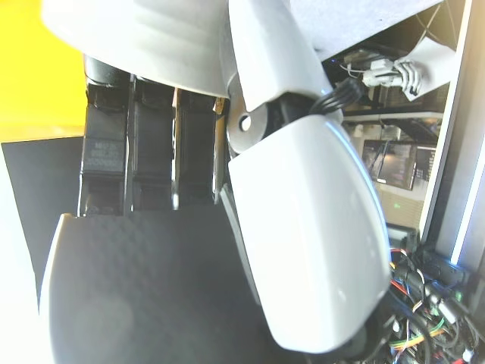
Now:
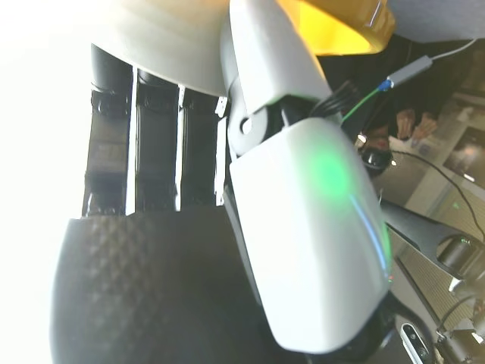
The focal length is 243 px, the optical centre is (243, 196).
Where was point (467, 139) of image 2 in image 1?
[368, 149]
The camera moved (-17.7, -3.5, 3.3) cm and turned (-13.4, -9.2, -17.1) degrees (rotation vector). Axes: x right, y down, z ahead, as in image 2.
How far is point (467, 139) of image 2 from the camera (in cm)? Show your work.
In image 1: (368, 149)
Lens distortion: too large to triangulate
Depth: about 187.9 cm
